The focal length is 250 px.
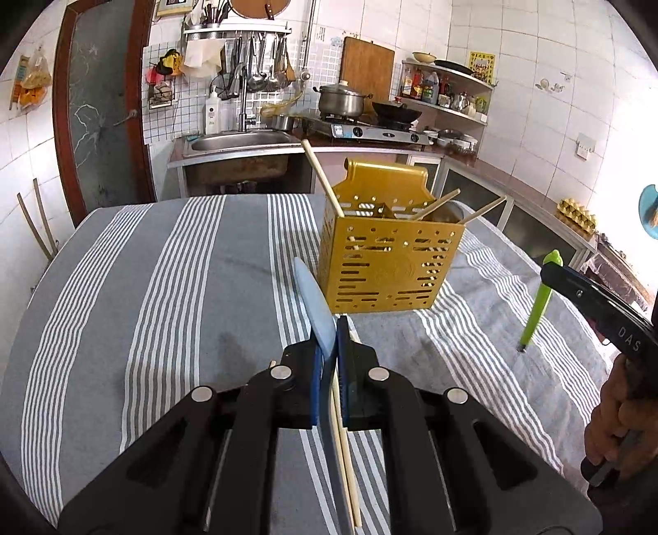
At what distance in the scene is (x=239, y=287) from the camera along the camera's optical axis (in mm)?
308

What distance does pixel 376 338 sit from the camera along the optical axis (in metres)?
0.27

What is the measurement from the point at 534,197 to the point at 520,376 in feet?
4.40

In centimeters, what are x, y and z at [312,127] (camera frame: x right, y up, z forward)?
(-8.4, 70.0, 119.2)

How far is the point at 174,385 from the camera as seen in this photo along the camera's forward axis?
191 mm

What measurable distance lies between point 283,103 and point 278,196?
1083mm

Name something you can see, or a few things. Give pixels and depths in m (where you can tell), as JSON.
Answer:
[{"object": "yellow perforated utensil holder", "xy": [391, 264], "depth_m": 0.264}, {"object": "grey striped cloth", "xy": [165, 288], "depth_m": 0.282}, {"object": "sink", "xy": [243, 142]}, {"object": "pale blue spoon", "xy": [315, 311]}]

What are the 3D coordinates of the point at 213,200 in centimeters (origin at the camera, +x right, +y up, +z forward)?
(-23.5, 12.7, 47.3)

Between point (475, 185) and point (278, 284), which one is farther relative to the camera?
point (475, 185)

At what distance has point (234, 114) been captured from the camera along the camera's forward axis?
115.5 centimetres

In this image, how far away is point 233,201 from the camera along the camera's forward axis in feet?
1.57

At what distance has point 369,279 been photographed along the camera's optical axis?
0.894 feet

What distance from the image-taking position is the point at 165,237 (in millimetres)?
364

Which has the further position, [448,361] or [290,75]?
[290,75]

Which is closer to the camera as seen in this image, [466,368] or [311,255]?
[466,368]

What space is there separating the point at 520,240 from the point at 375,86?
4.483 feet

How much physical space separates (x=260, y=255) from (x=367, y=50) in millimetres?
1689

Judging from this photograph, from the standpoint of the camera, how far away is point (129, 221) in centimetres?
38.4
